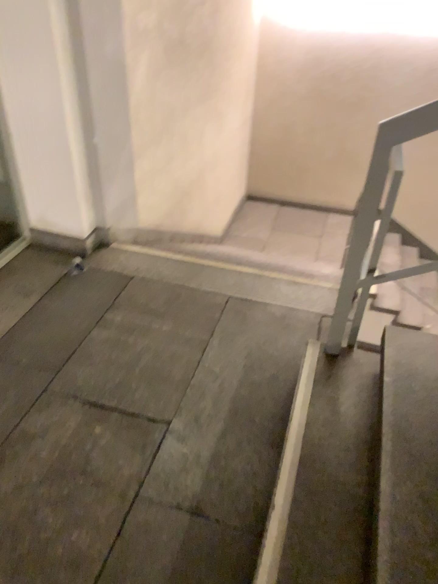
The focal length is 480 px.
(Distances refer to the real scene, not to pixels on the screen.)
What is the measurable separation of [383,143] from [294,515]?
48.4 inches

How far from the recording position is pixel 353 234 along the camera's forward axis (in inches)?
66.5

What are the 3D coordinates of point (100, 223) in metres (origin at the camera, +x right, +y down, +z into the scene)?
(-0.72, -0.38, 2.94)

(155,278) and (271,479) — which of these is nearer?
(271,479)

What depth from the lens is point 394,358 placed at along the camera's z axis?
5.67ft

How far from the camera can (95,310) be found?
2438mm

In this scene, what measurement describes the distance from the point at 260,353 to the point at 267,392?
0.23 meters

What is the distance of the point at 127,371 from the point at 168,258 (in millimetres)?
917

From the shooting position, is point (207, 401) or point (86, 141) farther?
point (86, 141)

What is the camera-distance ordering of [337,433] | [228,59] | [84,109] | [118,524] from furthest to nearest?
[228,59], [84,109], [337,433], [118,524]

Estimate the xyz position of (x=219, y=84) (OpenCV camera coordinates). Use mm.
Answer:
(9, -1988, 4750)

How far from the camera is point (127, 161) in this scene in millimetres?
2934

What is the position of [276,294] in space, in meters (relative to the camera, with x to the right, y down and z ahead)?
(0.31, 0.05, 2.55)

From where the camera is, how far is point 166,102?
12.0 feet

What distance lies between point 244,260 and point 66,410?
1420 mm

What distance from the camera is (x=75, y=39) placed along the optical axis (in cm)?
232

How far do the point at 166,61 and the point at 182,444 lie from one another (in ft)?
8.96

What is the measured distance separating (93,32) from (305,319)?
1.79 m

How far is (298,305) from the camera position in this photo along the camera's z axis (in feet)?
8.16

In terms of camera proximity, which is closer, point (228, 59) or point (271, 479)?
point (271, 479)

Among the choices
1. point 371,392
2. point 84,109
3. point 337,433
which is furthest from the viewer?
point 84,109

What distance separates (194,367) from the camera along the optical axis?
213cm

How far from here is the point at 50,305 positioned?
8.04 feet
